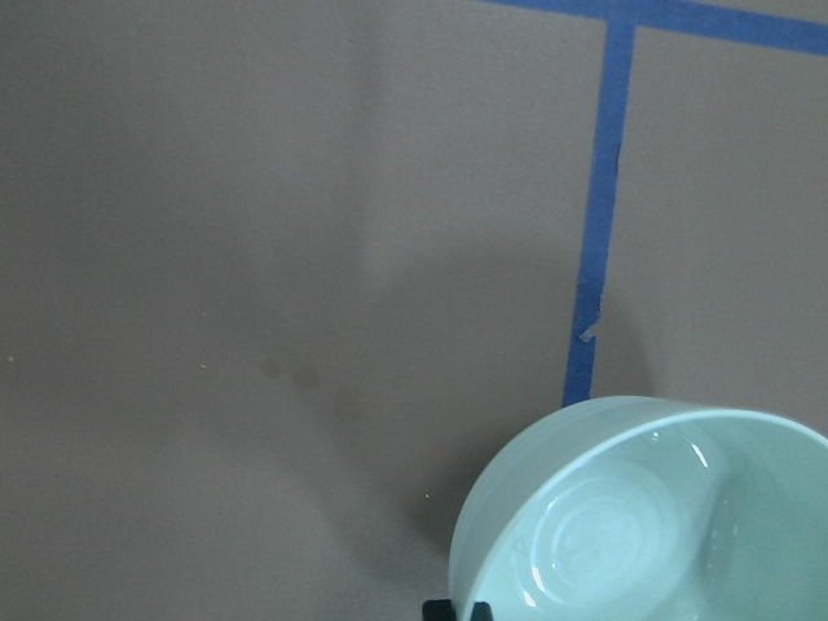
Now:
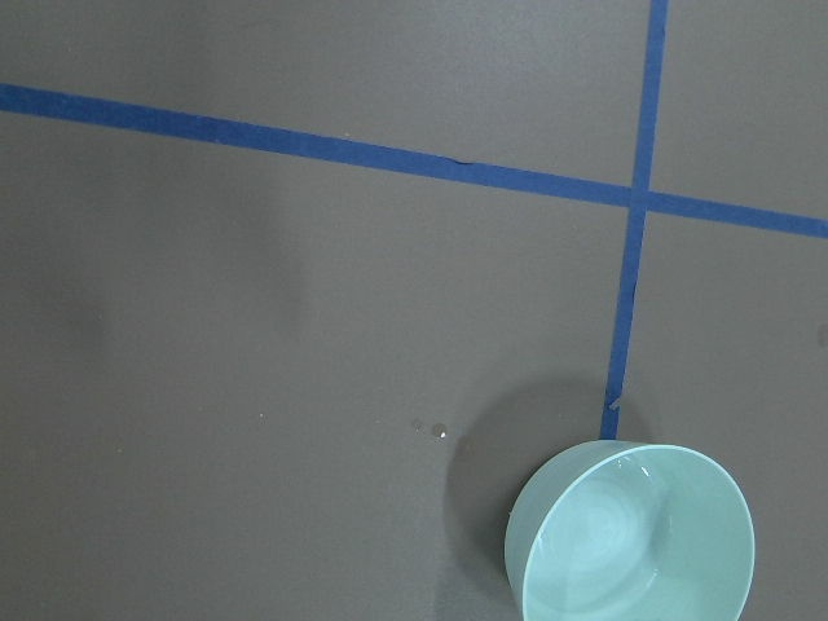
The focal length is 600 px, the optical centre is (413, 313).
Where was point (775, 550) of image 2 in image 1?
out of view
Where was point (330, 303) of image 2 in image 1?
[108, 184]
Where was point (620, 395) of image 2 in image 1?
[597, 319]
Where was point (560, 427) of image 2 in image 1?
[503, 371]
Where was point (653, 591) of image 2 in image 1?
[650, 606]
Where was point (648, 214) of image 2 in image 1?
[639, 31]
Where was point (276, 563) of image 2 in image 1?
[69, 576]
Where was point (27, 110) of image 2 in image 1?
out of view
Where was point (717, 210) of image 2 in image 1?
[754, 24]
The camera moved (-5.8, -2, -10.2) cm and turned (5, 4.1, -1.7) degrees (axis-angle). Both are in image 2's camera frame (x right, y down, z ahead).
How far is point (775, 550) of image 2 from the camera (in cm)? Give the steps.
Same point in image 1: out of view, so can't triangulate
Depth ≈ 34.1 cm
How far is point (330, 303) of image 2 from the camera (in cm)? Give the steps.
Same point in image 1: (108, 184)
Lens distortion: small
Without the rotation = (108, 184) rotated by (-5, -4.1, 1.7) degrees = (61, 224)
Shift in x = 61 − 330 = -269 px
Pixels from centre = 61 − 413 = -352 px
Depth = (focal length × move right − pixels from centre × move ahead) ÷ shift = (600 × (-5.8) − (-352) × (-10.2)) ÷ (-269) = (-3480 − 3590.4) ÷ (-269) = -7070.4 ÷ (-269) = 26.3 cm
